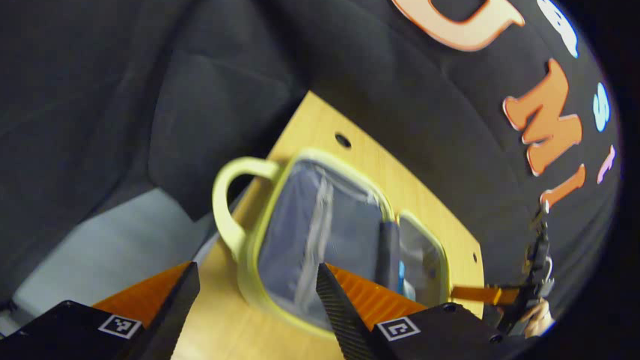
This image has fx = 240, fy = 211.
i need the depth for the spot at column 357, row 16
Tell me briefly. The spot at column 357, row 16 sits about 46.4 cm away.
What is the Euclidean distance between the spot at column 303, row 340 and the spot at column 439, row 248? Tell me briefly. It's about 40.3 cm.
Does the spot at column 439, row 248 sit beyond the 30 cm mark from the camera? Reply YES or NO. YES
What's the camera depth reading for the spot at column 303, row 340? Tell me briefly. Estimated at 26.0 cm.
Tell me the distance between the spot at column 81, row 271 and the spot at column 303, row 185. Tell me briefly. Just about 98.2 cm.
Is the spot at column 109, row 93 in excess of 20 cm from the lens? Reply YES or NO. YES
